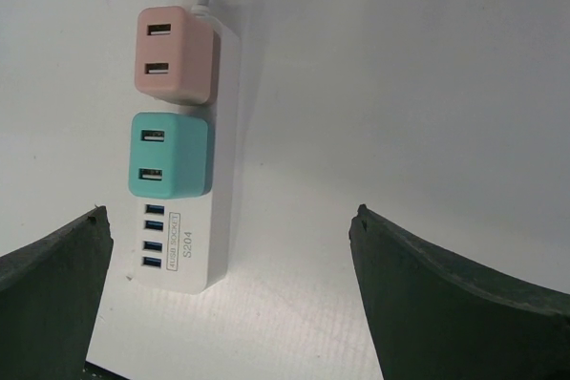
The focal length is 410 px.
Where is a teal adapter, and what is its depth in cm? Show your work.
Position in the image: (168, 170)
Opposite edges: (168, 199), (170, 113)
Apparent size = sqrt((170 - 168)**2 + (199 - 113)**2) = 86 px
Real size ~ 3.9 cm
Distance from the camera = focal length * real size / apparent size = 410 * 3.9 / 86 = 18.6 cm
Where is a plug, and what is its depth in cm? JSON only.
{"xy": [174, 70], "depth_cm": 18.6}
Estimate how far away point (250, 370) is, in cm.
25.3
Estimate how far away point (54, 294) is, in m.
0.100
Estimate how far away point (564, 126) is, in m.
0.200
